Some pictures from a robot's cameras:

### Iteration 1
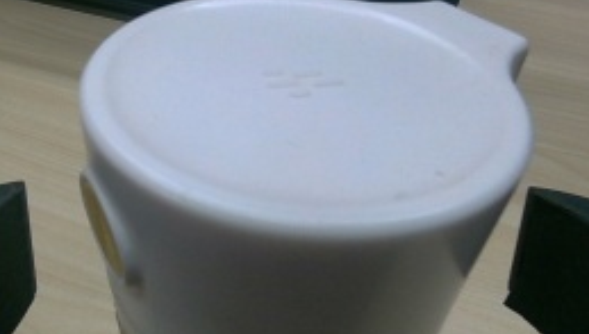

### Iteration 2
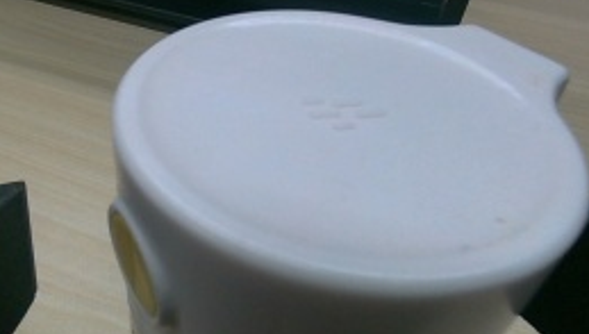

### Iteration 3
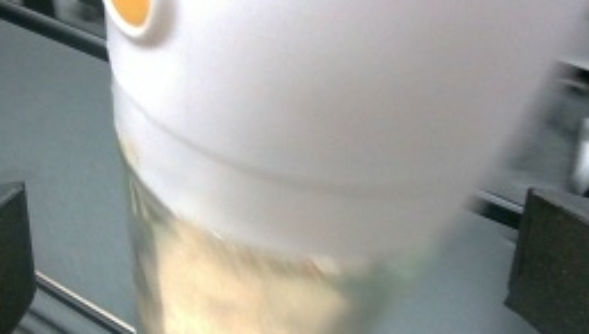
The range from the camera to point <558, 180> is 167 cm.
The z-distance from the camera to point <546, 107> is 194 cm.
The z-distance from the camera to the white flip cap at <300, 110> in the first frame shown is 7 cm.
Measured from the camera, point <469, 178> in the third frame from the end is 6 cm away.
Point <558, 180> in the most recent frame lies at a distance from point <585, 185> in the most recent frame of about 8 cm.
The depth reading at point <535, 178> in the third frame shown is 166 cm.
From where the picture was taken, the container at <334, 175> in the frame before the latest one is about 6 cm away.
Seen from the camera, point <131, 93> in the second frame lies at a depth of 6 cm.
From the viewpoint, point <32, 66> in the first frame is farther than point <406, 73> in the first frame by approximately 24 cm.
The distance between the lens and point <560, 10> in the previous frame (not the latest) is 54 cm.
